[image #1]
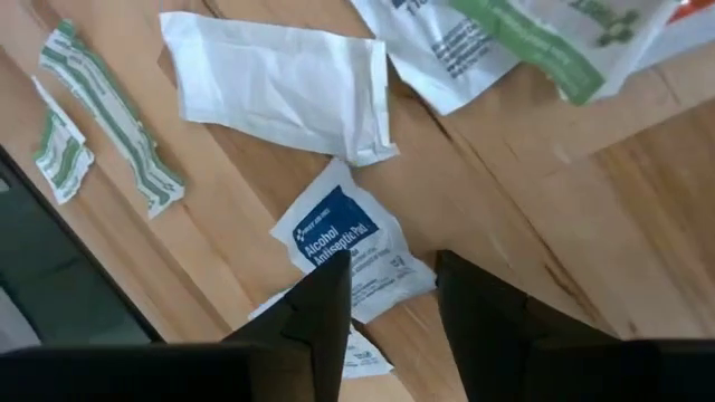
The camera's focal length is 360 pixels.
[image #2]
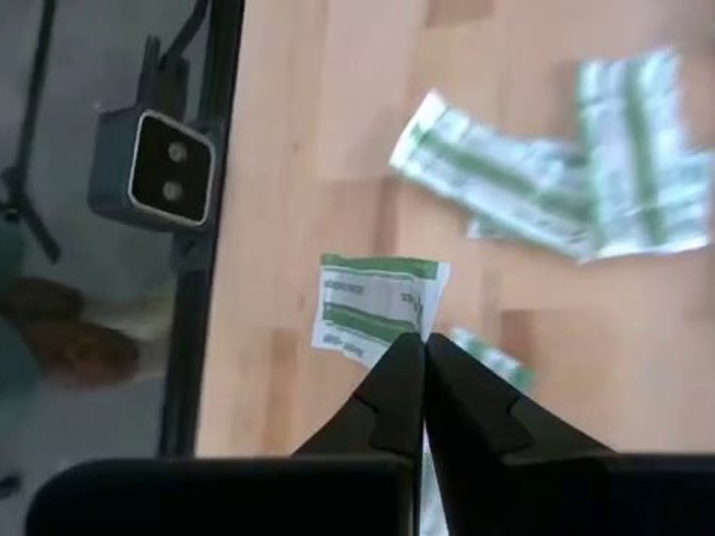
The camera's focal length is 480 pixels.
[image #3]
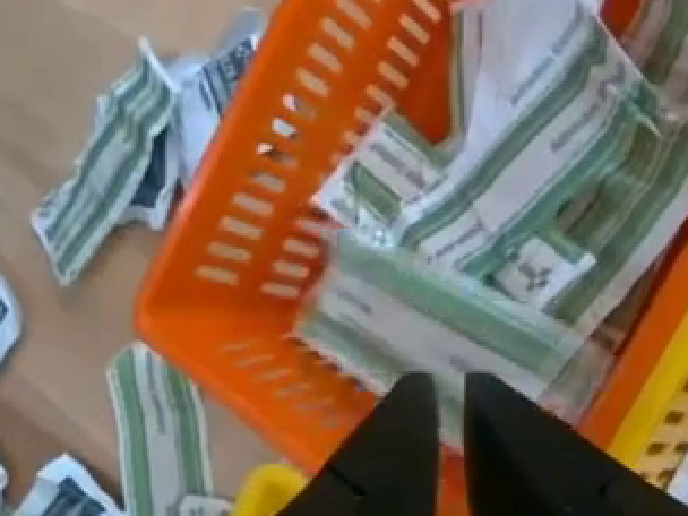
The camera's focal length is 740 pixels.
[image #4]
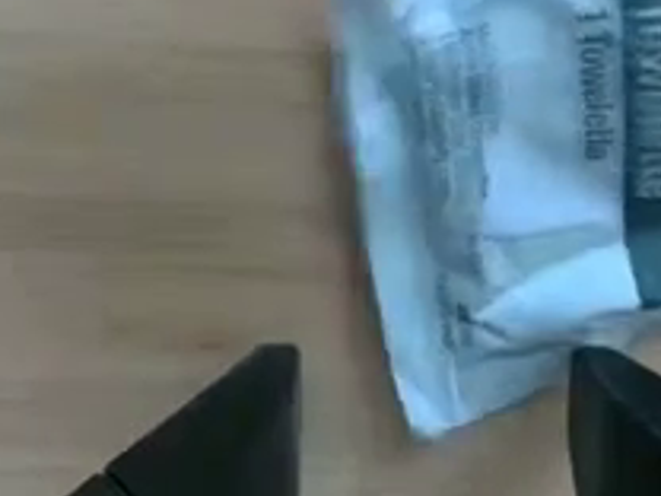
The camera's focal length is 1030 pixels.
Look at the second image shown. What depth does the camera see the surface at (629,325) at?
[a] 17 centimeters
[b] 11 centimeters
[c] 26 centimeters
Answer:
[a] 17 centimeters
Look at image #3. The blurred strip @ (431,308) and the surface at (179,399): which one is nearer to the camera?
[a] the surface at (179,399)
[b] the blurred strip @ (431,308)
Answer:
[b] the blurred strip @ (431,308)
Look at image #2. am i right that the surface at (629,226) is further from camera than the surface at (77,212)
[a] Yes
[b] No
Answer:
[b] No
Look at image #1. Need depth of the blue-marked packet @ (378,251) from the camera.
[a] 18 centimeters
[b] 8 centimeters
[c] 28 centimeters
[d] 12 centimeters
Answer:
[d] 12 centimeters
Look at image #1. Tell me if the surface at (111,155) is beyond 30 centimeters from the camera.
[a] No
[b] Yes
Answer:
[a] No
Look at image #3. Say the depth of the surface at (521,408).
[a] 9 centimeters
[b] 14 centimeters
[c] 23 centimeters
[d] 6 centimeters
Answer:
[a] 9 centimeters
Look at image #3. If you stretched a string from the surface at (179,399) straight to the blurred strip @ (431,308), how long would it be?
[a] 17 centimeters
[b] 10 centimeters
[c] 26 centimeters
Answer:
[b] 10 centimeters
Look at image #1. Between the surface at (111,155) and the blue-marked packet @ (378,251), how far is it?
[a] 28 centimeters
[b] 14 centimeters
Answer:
[b] 14 centimeters
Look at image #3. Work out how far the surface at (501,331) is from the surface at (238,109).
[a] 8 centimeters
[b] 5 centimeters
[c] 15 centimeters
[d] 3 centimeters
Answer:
[a] 8 centimeters
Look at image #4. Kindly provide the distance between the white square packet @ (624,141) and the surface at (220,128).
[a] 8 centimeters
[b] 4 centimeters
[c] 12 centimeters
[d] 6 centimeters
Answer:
[b] 4 centimeters
